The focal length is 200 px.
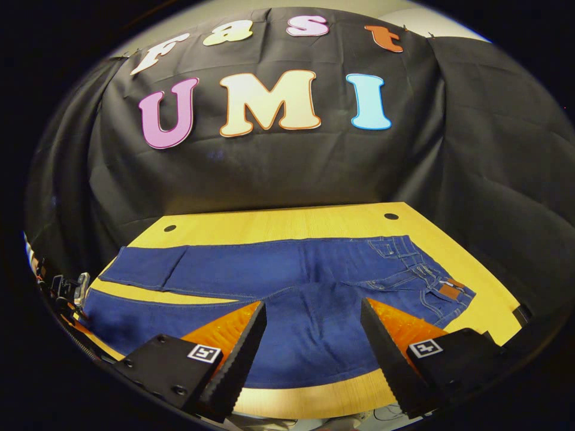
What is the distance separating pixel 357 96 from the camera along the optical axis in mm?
513

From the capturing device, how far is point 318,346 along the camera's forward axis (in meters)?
0.212

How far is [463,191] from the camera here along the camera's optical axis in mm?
562

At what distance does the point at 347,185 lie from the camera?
0.642m

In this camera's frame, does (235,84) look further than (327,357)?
Yes

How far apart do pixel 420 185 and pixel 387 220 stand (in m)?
0.308

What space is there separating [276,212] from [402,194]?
50.5 centimetres

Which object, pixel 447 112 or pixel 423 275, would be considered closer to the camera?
pixel 423 275

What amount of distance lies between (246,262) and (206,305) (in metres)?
0.147

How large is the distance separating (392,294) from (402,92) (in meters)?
0.784

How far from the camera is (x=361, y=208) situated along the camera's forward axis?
0.636 metres

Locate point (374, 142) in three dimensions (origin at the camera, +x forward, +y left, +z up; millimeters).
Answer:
(579, -293, 292)

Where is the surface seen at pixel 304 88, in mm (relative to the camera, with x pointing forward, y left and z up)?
(503, -39, 476)

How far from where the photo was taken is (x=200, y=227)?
1.961ft

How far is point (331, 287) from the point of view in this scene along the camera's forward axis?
31.0 cm

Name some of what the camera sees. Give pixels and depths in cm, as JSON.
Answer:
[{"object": "waist", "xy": [436, 281], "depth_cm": 27.4}]

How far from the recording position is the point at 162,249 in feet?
1.564

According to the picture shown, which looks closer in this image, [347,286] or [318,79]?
[347,286]
